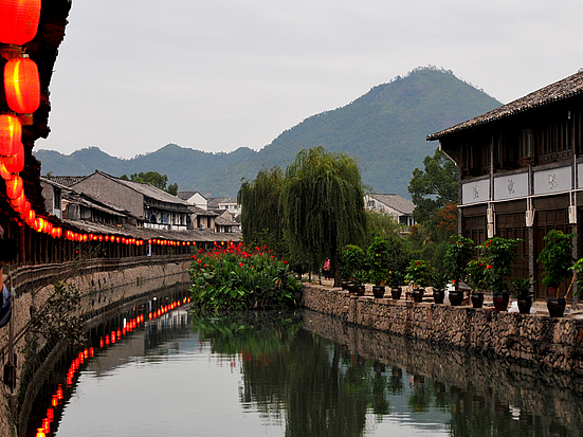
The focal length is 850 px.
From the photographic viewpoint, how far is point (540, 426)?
1227 centimetres

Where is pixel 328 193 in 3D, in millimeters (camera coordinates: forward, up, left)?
(31503, 938, -1375)

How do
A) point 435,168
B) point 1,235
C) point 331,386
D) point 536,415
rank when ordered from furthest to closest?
point 435,168 > point 331,386 > point 536,415 > point 1,235

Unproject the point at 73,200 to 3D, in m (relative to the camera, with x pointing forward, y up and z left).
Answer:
(52.13, 1.07, 13.11)

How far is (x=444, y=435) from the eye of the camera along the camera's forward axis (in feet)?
40.6

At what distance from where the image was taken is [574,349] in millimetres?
15156

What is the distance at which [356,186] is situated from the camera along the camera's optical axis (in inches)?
1281

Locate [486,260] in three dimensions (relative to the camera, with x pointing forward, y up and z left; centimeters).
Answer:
(1902, -96, -440)

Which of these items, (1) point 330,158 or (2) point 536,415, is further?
(1) point 330,158

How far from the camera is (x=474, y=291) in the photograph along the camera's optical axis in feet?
67.5

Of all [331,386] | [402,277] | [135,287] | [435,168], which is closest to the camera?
[331,386]

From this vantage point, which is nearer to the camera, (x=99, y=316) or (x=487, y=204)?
(x=487, y=204)

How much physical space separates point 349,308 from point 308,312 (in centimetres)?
514

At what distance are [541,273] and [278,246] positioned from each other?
60.4ft

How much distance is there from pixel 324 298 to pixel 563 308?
1566 cm

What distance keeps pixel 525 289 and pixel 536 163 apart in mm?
4669

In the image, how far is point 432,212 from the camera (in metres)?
59.4

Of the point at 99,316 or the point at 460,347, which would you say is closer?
the point at 460,347

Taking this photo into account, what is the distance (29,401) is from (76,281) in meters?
18.2

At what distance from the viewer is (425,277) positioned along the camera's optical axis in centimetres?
2386

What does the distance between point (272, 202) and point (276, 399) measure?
26.7 metres

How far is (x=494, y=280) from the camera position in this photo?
18.6 m

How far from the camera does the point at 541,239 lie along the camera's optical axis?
841 inches
